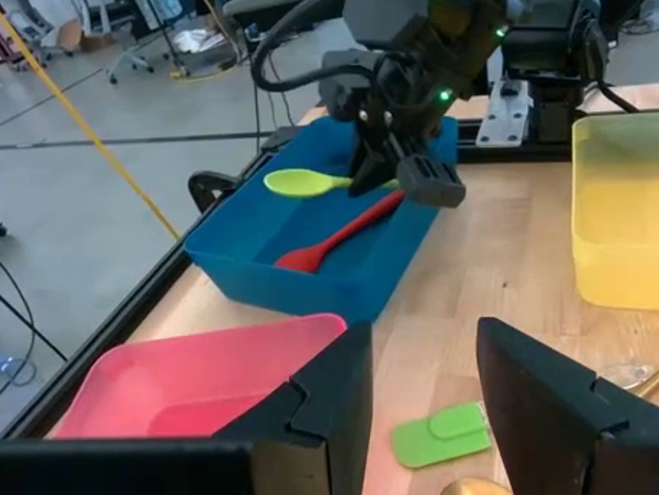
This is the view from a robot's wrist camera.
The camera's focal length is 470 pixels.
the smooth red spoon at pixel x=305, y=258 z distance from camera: 457 millimetres.
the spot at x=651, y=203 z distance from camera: 401 millimetres.
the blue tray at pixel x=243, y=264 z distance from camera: 384 millimetres.
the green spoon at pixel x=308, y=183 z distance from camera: 441 millimetres.
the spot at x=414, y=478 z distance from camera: 285 millimetres.
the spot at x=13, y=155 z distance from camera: 4170 millimetres.
